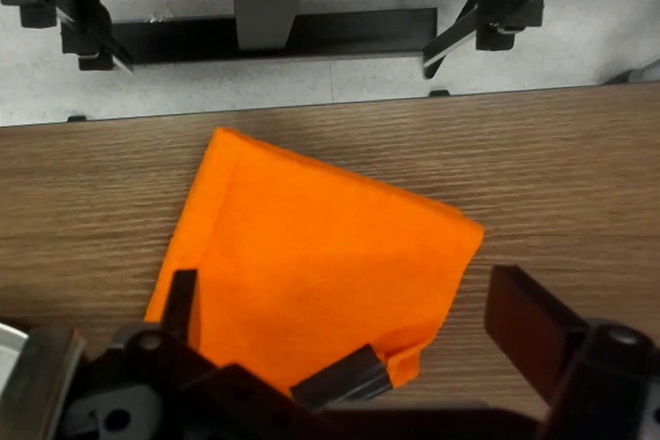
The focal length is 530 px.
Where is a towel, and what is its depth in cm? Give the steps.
Pixel: (329, 256)
Edges: (175, 230), (441, 325)
Apparent size = √((441 - 175)² + (325 - 230)²) = 282 px
Actual size ≈ 16.5 cm
Depth = focal length · actual size / apparent size = 530 · 16.5 / 282 = 31.0 cm
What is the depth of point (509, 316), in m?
0.15
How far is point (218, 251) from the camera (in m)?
0.30
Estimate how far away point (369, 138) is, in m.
0.30
